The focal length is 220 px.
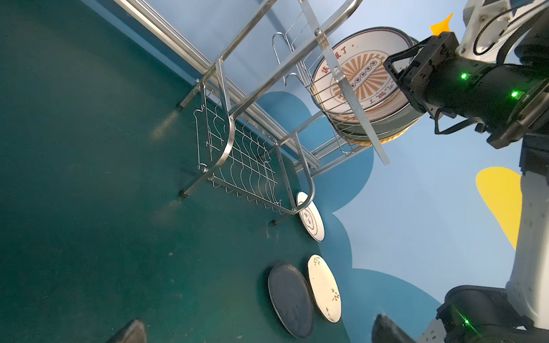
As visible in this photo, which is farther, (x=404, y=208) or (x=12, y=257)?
(x=404, y=208)

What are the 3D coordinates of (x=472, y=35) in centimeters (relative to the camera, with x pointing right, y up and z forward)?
(22.9, 14.6, 30.0)

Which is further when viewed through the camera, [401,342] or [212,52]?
[212,52]

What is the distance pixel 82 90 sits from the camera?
0.339 m

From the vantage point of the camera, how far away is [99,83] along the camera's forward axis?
1.209 feet

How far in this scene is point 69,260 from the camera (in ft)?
0.753

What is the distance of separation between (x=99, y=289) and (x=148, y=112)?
0.989ft

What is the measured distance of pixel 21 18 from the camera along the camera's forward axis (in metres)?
0.317

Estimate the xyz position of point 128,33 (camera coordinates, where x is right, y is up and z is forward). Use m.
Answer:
(-0.307, 0.267, 0.483)

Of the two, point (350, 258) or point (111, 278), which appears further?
point (350, 258)

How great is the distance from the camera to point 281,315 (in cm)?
46.2

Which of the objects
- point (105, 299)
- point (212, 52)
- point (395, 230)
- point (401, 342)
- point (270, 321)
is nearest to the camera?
point (401, 342)

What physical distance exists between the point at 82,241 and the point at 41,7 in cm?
35.2

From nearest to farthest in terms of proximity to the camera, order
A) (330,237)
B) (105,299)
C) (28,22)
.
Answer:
(105,299), (28,22), (330,237)

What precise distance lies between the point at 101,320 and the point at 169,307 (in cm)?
8.4

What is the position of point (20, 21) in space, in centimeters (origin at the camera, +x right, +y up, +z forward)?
(-35.4, 19.5, 31.3)

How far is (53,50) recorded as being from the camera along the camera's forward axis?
33.2cm

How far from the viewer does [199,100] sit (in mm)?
590

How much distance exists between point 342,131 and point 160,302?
0.432m

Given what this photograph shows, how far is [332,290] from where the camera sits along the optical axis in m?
0.721

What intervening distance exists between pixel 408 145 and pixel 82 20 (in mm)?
942

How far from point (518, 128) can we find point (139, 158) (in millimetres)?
484

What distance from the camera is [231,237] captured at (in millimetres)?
462
